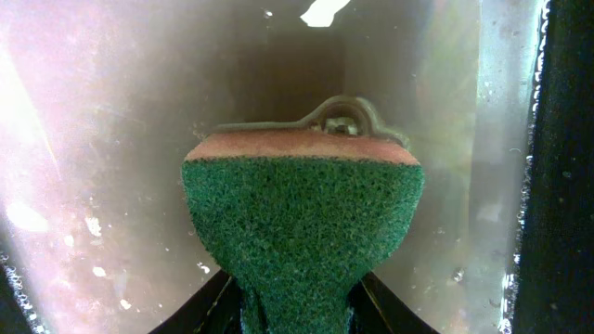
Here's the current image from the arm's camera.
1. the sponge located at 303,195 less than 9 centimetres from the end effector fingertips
yes
